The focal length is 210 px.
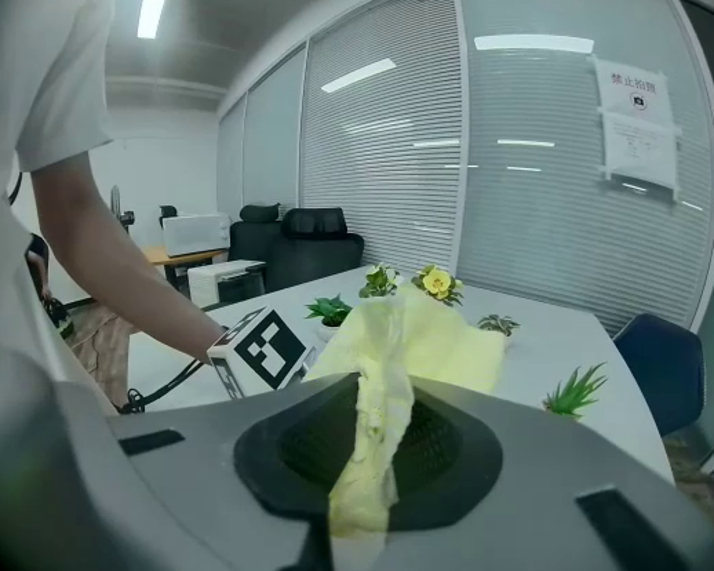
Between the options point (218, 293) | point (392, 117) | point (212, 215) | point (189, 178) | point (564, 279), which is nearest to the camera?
point (564, 279)

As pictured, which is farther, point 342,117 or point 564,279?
point 342,117

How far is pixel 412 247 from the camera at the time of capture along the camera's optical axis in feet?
3.046

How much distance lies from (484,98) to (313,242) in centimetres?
102.8

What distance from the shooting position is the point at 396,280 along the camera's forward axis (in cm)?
47.5

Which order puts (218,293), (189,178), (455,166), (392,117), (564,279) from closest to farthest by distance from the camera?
(564,279) < (455,166) < (392,117) < (218,293) < (189,178)

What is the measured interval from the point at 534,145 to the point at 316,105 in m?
1.276

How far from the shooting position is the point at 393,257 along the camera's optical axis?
101.0 cm

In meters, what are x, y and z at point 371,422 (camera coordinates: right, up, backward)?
(0.007, -0.071, -0.097)

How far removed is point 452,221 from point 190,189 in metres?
3.254

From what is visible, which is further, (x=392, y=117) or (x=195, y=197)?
(x=195, y=197)

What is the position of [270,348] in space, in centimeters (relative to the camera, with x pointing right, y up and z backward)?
(-7.6, -5.5, -17.4)

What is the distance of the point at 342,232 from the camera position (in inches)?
40.81

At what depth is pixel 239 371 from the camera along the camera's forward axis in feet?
0.483

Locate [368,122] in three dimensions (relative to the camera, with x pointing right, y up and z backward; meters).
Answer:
(0.050, 0.840, -0.887)

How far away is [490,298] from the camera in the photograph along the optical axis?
0.648m

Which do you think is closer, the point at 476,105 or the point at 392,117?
the point at 476,105

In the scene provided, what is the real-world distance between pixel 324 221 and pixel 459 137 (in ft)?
2.469

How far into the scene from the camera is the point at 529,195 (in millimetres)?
566

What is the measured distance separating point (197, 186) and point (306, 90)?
7.356 feet

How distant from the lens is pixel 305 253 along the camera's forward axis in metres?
1.073

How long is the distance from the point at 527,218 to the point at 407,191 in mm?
517

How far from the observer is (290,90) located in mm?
1190
